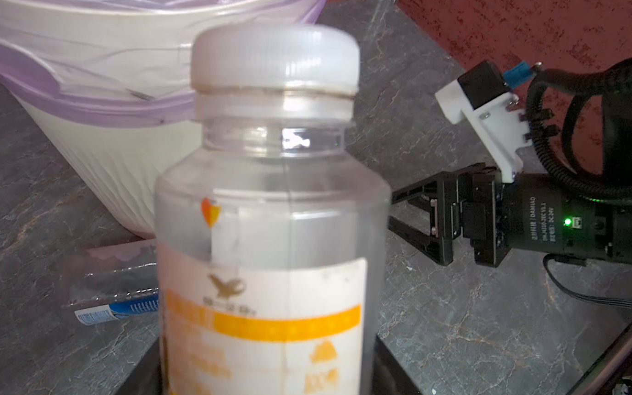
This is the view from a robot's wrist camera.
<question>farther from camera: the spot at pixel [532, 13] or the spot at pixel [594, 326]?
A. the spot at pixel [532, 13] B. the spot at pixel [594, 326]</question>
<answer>A.</answer>
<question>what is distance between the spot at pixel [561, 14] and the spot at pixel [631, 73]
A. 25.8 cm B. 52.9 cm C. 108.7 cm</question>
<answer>B.</answer>
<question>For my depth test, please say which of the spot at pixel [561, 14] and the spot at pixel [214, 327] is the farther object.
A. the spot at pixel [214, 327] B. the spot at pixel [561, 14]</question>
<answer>B.</answer>
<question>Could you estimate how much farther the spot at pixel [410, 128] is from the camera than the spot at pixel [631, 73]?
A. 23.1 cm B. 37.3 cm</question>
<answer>B.</answer>
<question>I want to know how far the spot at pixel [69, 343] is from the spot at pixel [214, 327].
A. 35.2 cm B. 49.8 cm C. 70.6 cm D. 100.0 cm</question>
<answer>A.</answer>
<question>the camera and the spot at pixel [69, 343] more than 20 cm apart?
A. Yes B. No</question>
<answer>A.</answer>
